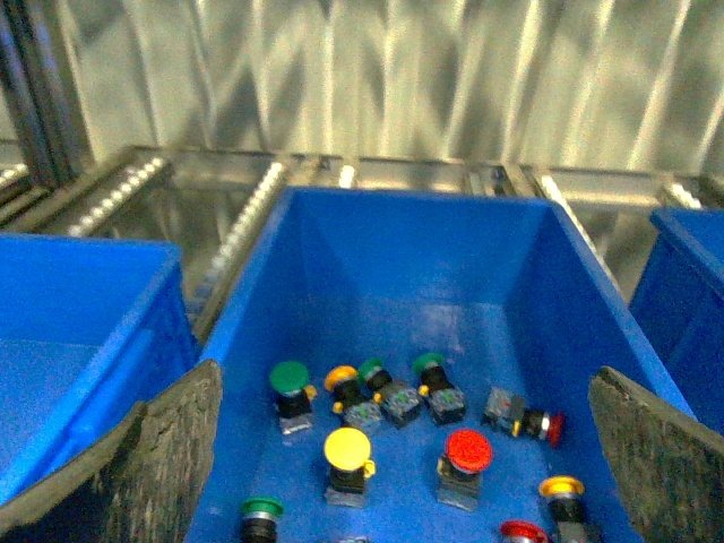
- closer to camera: pixel (317, 416) or the red mushroom-capped button at (466, 451)?
- the red mushroom-capped button at (466, 451)
- Depth of the orange-yellow capped button at (341, 377) from the viewer?
- ~51.8 centimeters
- How much farther from the viewer is the deep bright-blue plastic bin at (266, 284) than the yellow mushroom-capped button at (347, 449)?
- ~6.2 centimeters
- Pixel (162, 440) is how far from the camera?
- ~7.7 centimeters
- Along the viewing direction, how far away is pixel (192, 437)?
- ~8.7 centimeters
- Between the red mushroom-capped button at (466, 451) and the orange-yellow capped button at (341, 377), what's the distance?
- ~17.0 centimeters
